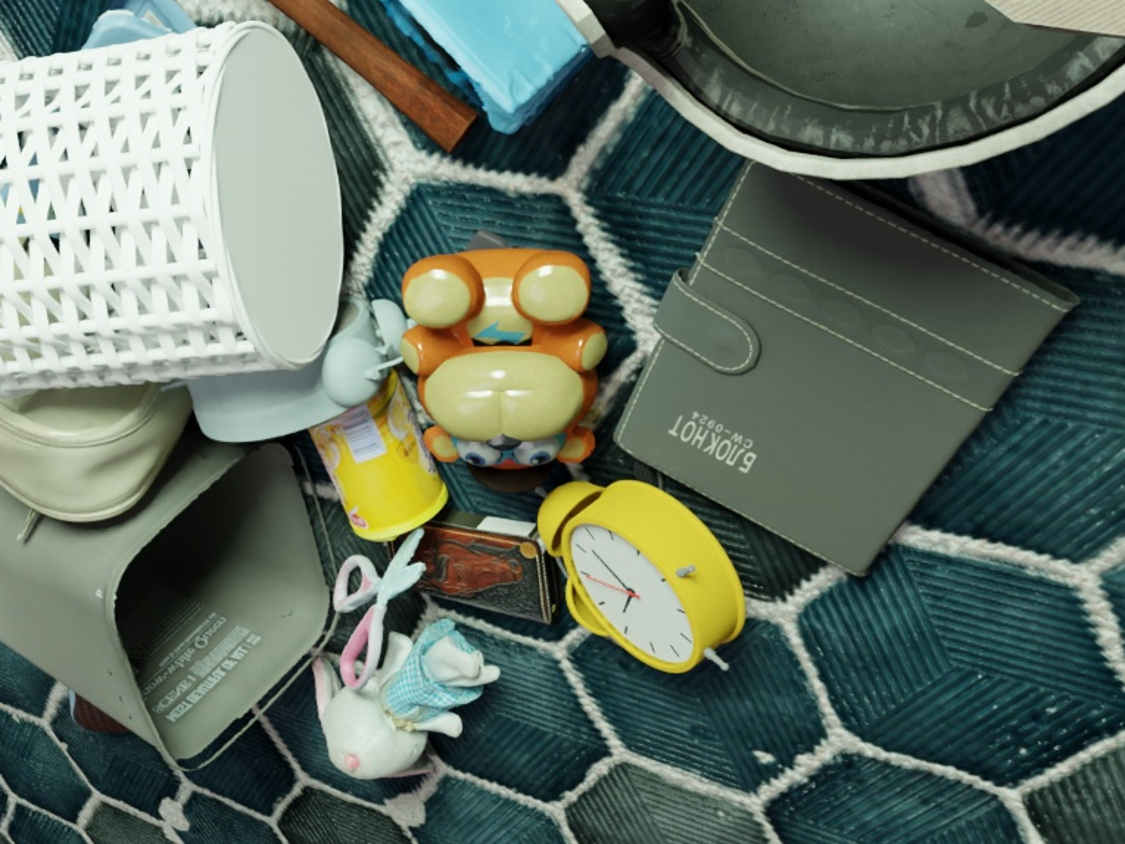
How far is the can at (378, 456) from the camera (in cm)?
87.0
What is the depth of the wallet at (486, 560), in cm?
91.7
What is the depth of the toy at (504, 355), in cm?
75.6
